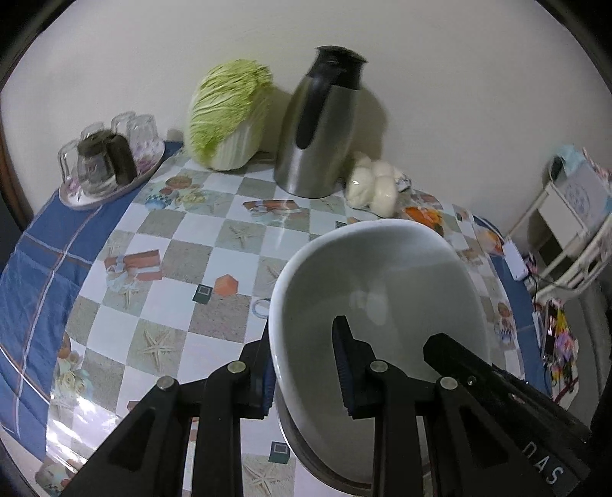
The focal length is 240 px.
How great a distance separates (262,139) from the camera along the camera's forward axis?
470mm

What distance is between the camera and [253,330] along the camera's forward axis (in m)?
0.255

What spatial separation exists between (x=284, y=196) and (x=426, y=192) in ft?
1.301

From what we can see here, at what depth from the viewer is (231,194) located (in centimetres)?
38.2

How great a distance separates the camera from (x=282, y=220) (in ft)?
1.210

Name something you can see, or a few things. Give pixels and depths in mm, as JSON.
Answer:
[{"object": "plain white ceramic bowl", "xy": [379, 302], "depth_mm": 150}, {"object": "checked tablecloth", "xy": [161, 275], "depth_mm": 262}]

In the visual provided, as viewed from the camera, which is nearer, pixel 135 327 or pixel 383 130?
pixel 135 327

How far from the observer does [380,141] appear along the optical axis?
46.2 centimetres

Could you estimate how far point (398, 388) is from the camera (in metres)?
0.065

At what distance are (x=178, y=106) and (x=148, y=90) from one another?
97 mm

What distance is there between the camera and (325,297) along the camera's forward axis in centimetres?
13.2

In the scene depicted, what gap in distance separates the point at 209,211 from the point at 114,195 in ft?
0.655

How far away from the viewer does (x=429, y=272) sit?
123 mm

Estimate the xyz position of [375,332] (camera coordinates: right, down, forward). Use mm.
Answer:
(47, 47, 147)

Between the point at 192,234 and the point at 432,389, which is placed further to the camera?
the point at 192,234

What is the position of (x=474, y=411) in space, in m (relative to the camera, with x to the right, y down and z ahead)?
(0.053, 0.047, 0.048)

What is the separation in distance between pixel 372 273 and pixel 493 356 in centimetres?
38.1

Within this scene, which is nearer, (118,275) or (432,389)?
(432,389)
